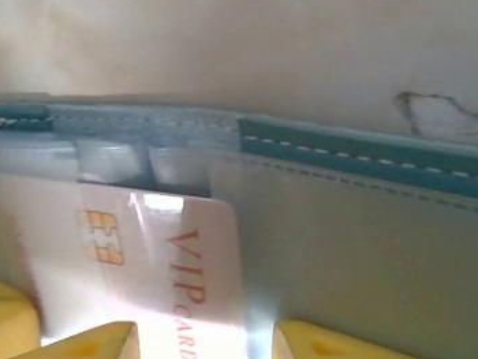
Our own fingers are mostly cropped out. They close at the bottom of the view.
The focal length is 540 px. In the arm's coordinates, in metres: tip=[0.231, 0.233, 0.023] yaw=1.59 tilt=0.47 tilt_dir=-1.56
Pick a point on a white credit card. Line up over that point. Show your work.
White credit card: pixel (135, 261)
Where the gripper would land: (218, 329)
Error right in the picture ≈ -0.017 m
Error up in the picture ≈ 0.010 m
Picture right, in the arm's axes = (cos(yaw), sin(yaw)) = (cos(1.59), sin(1.59)) = (-0.019, 1.000)
Picture up, in the arm's axes = (-sin(yaw), cos(yaw)) = (-1.000, -0.019)
Move = error right * picture right + error up * picture up = -0.017 * (-0.019, 1.000) + 0.010 * (-1.000, -0.019) = (-0.010, -0.017) m
Goal = tip + move = (0.231, 0.233) + (-0.010, -0.017) = (0.221, 0.216) m
Distance to move = sqrt((-0.010)^2 + (-0.017)^2) = 0.01972 m
Lined up already (within 0.02 m)? 0.01972 < 0.02, so yes
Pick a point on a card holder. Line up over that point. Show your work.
Card holder: pixel (409, 247)
Where the gripper would land: (218, 329)
Error right in the picture ≈ 0.029 m
Error up in the picture ≈ 0.026 m
Picture right, in the arm's axes = (cos(yaw), sin(yaw)) = (cos(1.59), sin(1.59)) = (-0.019, 1.000)
Picture up, in the arm's axes = (-sin(yaw), cos(yaw)) = (-1.000, -0.019)
Move = error right * picture right + error up * picture up = 0.029 * (-0.019, 1.000) + 0.026 * (-1.000, -0.019) = (-0.027, 0.029) m
Goal = tip + move = (0.231, 0.233) + (-0.027, 0.029) = (0.204, 0.262) m
Distance to move = sqrt((-0.027)^2 + 0.029^2) = 0.040 m
Lined up already (within 0.02 m)? 0.040 >= 0.02, so no
